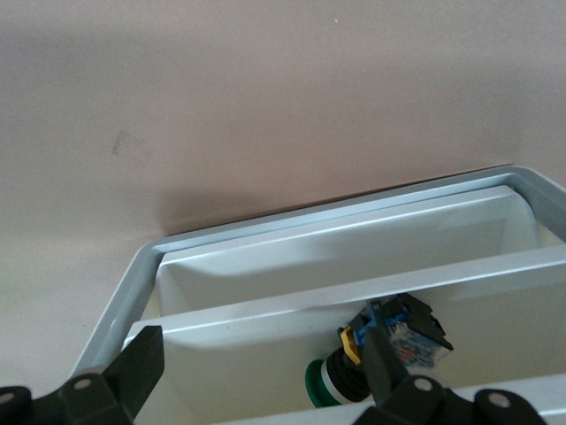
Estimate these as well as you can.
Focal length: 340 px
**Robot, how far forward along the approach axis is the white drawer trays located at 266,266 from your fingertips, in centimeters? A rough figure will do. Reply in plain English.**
To be level with the white drawer trays located at 266,266, the gripper must still advance 9 centimeters.

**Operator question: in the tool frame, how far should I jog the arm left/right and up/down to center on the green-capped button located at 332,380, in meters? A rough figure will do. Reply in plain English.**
To center the green-capped button located at 332,380 on the tool axis, the gripper moves 0.04 meters to the right and 0.03 meters down.

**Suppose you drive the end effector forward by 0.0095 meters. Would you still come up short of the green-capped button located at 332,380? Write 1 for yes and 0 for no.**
1

